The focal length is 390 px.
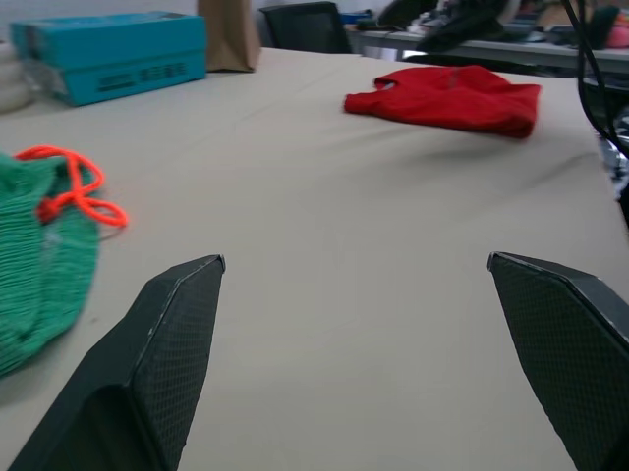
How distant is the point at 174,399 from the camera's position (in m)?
0.066

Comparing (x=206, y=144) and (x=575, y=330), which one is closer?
(x=575, y=330)

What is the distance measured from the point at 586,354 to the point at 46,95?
0.671 meters

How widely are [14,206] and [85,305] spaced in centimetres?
9.1

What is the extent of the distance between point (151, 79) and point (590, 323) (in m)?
0.641

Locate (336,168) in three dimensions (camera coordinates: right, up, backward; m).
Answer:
(0.021, 0.061, -0.358)

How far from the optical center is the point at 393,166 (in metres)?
0.365

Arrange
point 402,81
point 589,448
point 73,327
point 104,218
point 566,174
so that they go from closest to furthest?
point 589,448 → point 73,327 → point 104,218 → point 566,174 → point 402,81

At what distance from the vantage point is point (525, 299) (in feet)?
0.276

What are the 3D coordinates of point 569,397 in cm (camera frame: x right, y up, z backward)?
(4.6, -3.0, -6.9)

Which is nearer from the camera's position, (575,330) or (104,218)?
(575,330)

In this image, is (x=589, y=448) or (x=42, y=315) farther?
(x=42, y=315)

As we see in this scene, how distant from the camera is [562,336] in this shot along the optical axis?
0.071m

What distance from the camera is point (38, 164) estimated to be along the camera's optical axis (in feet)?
0.971

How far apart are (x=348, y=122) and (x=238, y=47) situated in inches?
13.54

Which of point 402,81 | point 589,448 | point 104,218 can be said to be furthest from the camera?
point 402,81

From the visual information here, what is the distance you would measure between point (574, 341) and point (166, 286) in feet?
0.246

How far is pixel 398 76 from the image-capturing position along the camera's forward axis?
59.4cm

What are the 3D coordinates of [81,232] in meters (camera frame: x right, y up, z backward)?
(-0.154, 0.001, -0.253)

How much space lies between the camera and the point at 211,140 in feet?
1.359

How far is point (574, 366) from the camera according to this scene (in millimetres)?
68

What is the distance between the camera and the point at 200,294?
83 millimetres
